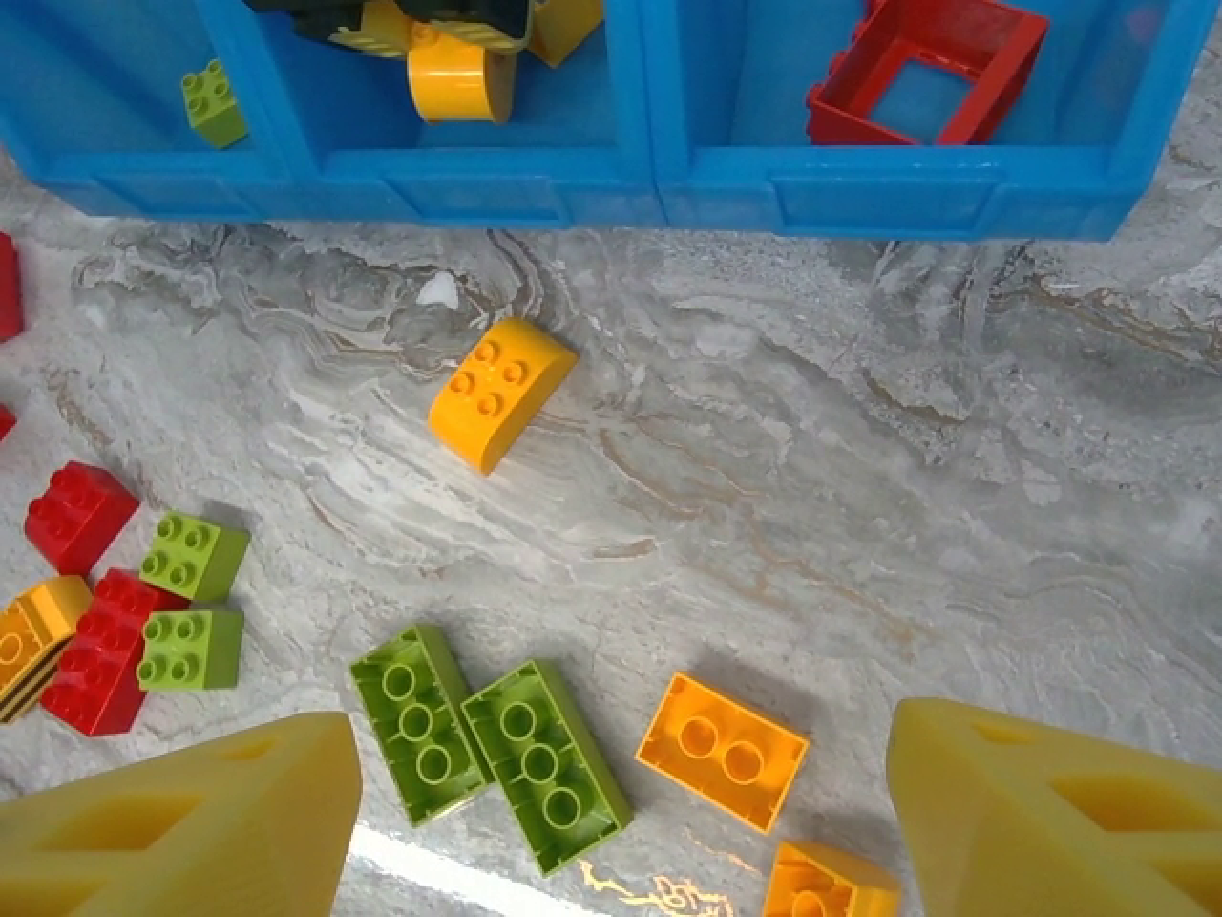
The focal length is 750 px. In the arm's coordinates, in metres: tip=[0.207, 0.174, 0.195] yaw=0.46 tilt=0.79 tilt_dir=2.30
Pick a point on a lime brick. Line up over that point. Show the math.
Lime brick: pixel (214, 100)
Where the gripper would land: (751, 712)
Gap right in the image ~ -0.248 m
Gap up in the image ~ 0.298 m
Image right, in the arm's axes = (cos(yaw), sin(yaw)) = (cos(0.46), sin(0.46)) = (0.896, 0.444)
Image up, in the arm's axes = (-sin(yaw), cos(yaw)) = (-0.444, 0.896)
Move = gap right * image right + gap up * image up = -0.248 * (0.896, 0.444) + 0.298 * (-0.444, 0.896) = (-0.355, 0.157) m
Target = tip + move = (0.207, 0.174) + (-0.355, 0.157) = (-0.148, 0.331) m
Length of the move = sqrt((-0.355)**2 + 0.157**2) = 0.388 m
Lined up before the move (within 0.02 m)? 0.388 >= 0.02, so no
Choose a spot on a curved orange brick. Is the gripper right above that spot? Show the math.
Curved orange brick: pixel (501, 392)
Where the gripper would land: (751, 712)
Gap right in the image ~ -0.089 m
Gap up in the image ~ 0.122 m
Image right, in the arm's axes = (cos(yaw), sin(yaw)) = (cos(0.46), sin(0.46)) = (0.896, 0.444)
Image up, in the arm's axes = (-sin(yaw), cos(yaw)) = (-0.444, 0.896)
Move = gap right * image right + gap up * image up = -0.089 * (0.896, 0.444) + 0.122 * (-0.444, 0.896) = (-0.134, 0.070) m
Target = tip + move = (0.207, 0.174) + (-0.134, 0.070) = (0.073, 0.244) m
Length of the move = sqrt((-0.134)**2 + 0.070**2) = 0.151 m
Lined up (within 0.02 m)? 0.151 >= 0.02, so no
